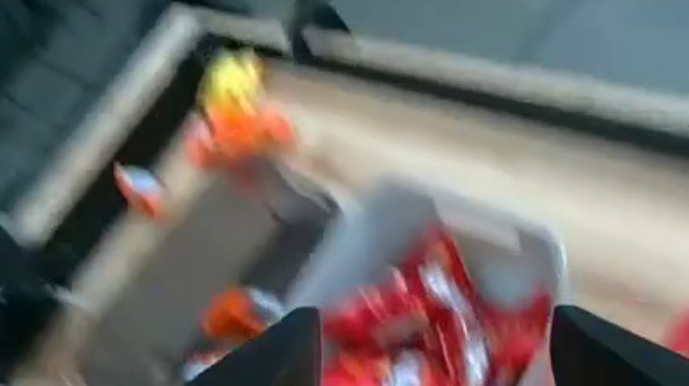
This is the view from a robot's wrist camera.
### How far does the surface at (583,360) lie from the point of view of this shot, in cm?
Approximately 8.7 centimeters.

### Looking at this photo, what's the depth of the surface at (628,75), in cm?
The depth is 140.2 centimeters.

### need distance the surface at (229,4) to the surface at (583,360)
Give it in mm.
2708 millimeters or so.

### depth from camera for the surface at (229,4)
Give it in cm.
The surface at (229,4) sits about 260.1 centimeters away.

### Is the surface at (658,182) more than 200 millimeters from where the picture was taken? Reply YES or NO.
YES.

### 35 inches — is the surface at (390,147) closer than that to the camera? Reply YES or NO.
YES.

